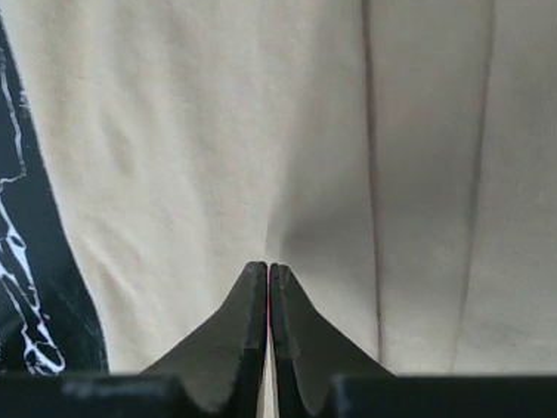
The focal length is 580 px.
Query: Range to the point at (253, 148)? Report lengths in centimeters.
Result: 14.5 centimeters.
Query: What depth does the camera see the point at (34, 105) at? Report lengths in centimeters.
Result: 17.2 centimeters.
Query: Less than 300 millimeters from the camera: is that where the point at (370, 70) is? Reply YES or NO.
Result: YES.
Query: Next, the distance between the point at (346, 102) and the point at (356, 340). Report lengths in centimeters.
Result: 6.7 centimeters.
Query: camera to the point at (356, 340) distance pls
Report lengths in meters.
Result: 0.159 meters.
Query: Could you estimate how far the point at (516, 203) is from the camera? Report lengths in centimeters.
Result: 12.0 centimeters.
